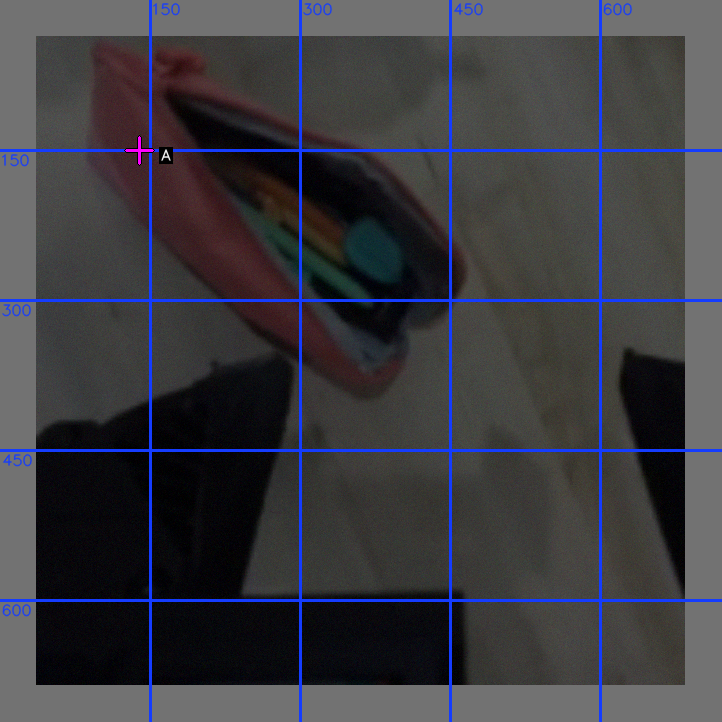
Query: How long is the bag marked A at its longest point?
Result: I'd say 22.0 cm.
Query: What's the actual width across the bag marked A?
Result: 10.0 cm or so.
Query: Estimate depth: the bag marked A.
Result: The depth is 36.3 cm.
